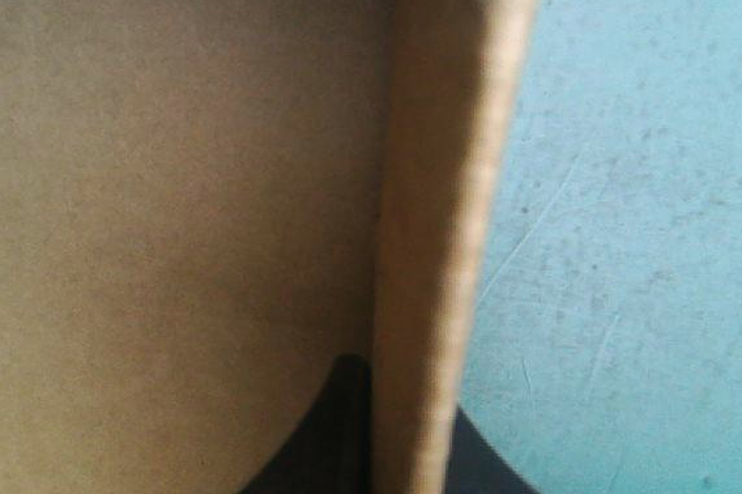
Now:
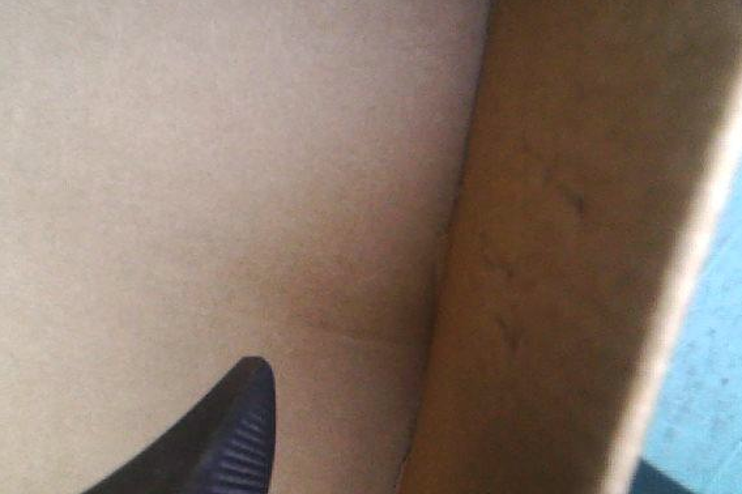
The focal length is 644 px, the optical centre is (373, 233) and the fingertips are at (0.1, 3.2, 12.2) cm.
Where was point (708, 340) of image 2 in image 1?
[576, 236]
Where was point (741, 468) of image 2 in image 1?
[620, 336]
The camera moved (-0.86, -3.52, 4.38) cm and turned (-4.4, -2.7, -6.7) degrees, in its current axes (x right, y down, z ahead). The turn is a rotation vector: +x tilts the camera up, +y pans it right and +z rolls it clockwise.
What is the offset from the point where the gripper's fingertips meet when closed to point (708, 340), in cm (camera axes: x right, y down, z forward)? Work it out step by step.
Same point in image 1: (576, 236)
Lens distortion: small
With the camera's turn undone = (576, 236) rotated by (4.4, 2.7, 6.7) degrees = (611, 212)
Shift in y = 212 - 340 = -128 px
Pixels from centre = 212 - 233 = -21 px
Depth = (focal length * move down - pixels from centre * move ahead) / shift = (644 * (-3.52) - (-21) * 4.38) / (-128) = (-2266.88 - (-91.98)) / (-128) = -2174.9 / (-128) = 17.0 cm
Right of the camera = (x - centre x) * depth / focal length = (708 - 373) * 17.0 / 644 = 8.8 cm
Down from the camera = (y - centre y) * depth / focal length = (340 - 233) * 17.0 / 644 = 2.8 cm
Offset = (right, down, depth) - fingertips = (8.8, 2.8, 17.0) - (0.1, 3.2, 12.2) = (8.7, -0.4, 4.8) cm
Between the fingers? no
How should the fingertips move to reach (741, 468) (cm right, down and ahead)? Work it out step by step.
Same point in image 1: (620, 336)
Lens distortion: small
With the camera's turn undone = (620, 336) rotated by (4.4, 2.7, 6.7) degrees = (641, 317)
Shift in y = 317 - 468 = -151 px
Pixels from centre = 317 - 233 = 84 px
Depth = (focal length * move down - pixels from centre * move ahead) / shift = (644 * (-3.52) - 84 * 4.38) / (-151) = (-2266.88 - 367.92) / (-151) = -2634.8 / (-151) = 17.4 cm
Right of the camera = (x - centre x) * depth / focal length = (741 - 373) * 17.4 / 644 = 9.9 cm
Down from the camera = (y - centre y) * depth / focal length = (468 - 233) * 17.4 / 644 = 6.3 cm
Offset = (right, down, depth) - fingertips = (9.9, 6.3, 17.4) - (0.1, 3.2, 12.2) = (9.8, 3.1, 5.2) cm
Between the fingers? no
